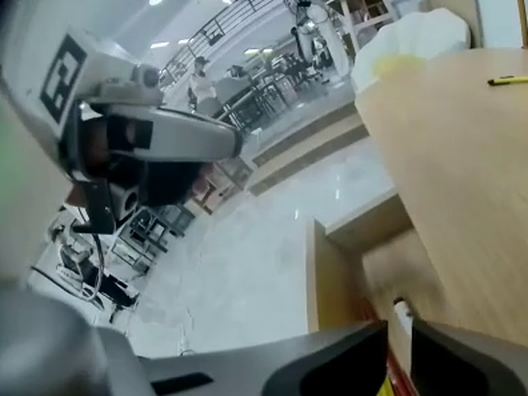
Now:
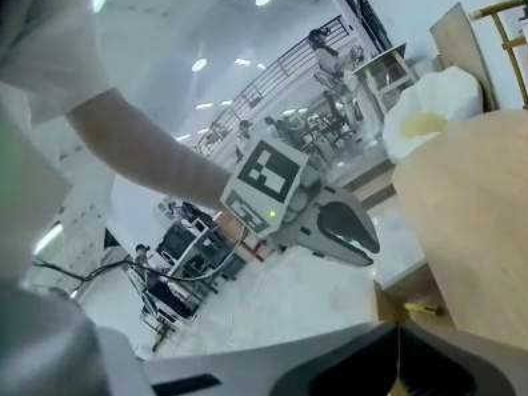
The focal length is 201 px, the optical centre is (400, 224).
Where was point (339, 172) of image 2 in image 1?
[299, 114]
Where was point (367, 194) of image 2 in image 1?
[328, 137]
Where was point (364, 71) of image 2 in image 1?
[340, 4]
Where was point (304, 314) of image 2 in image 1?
[251, 270]
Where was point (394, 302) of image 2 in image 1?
[342, 250]
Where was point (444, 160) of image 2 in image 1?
[424, 81]
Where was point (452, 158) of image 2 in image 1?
[435, 79]
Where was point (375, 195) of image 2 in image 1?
[337, 139]
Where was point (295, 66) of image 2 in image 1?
[264, 1]
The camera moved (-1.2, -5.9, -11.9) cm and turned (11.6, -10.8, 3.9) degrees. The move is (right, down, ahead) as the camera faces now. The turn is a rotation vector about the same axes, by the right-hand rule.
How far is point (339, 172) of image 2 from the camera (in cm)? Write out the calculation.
In image 1: (299, 114)
Lens distortion: too large to triangulate
Depth by eye ≈ 228.3 cm
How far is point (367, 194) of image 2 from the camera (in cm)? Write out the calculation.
In image 1: (328, 137)
Lens distortion: too large to triangulate
Depth by eye ≈ 171.3 cm
